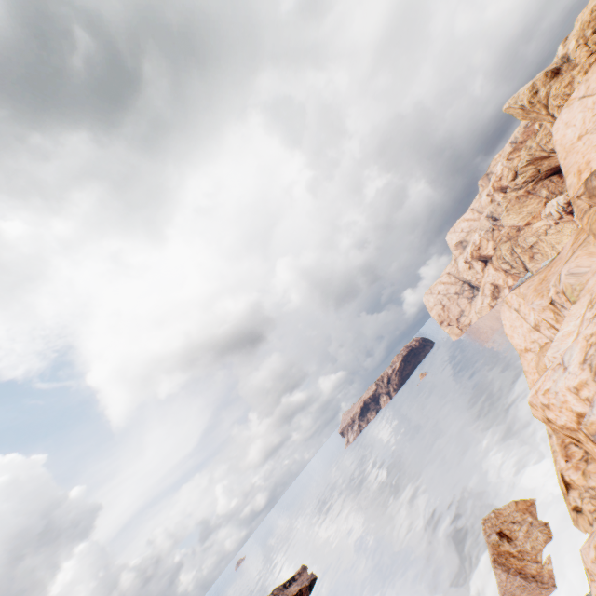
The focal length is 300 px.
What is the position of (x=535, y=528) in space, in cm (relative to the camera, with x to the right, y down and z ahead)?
(2837, 2748, 3553)

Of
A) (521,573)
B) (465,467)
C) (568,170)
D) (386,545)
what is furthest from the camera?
(386,545)

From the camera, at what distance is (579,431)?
1260cm

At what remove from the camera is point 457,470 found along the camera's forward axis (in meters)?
61.3

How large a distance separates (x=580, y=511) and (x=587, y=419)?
32603mm

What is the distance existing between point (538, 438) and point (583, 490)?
18334 millimetres

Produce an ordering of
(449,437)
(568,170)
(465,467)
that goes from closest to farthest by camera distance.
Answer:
(568,170) < (465,467) < (449,437)

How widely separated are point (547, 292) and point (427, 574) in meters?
48.0

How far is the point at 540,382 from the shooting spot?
14.9m

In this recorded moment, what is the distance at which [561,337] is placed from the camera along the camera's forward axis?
69.1 ft

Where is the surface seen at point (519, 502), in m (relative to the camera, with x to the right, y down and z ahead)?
(29.53, 27.29, 39.78)

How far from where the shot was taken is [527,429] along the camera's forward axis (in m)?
51.2

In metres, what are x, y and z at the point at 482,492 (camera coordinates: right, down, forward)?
(30.72, 32.27, 49.53)

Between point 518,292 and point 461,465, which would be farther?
point 461,465

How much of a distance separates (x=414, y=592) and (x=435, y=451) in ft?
121

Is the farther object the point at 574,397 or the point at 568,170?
the point at 568,170

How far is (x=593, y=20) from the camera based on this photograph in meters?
72.9

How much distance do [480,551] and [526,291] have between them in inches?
1446

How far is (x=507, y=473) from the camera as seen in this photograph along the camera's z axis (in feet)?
156

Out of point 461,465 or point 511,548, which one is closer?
point 511,548

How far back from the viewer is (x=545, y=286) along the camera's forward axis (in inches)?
1116

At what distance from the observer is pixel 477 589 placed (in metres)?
37.0

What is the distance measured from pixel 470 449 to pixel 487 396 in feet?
58.5
